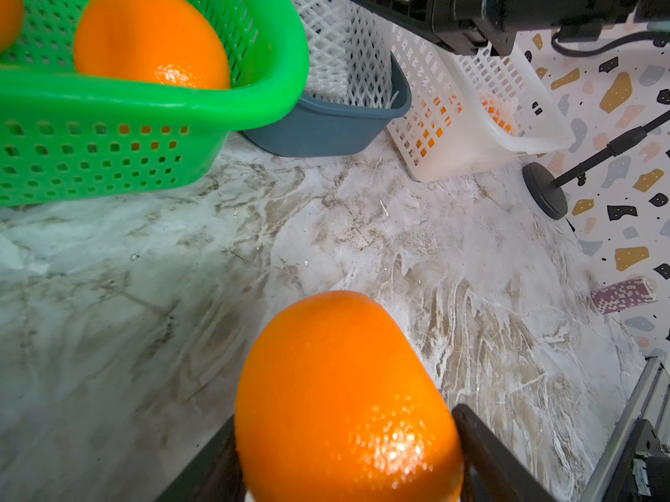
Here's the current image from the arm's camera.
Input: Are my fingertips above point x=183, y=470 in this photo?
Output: Yep.
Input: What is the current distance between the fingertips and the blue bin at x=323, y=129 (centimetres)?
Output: 17.9 centimetres.
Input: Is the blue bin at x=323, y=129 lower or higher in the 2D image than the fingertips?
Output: Higher.
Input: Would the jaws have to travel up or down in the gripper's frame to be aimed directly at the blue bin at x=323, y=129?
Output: Up.
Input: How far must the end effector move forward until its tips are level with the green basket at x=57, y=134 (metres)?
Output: 0.044 metres.
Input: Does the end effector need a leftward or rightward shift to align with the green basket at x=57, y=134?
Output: Left.
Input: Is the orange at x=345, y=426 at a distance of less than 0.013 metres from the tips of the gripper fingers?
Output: Nope.
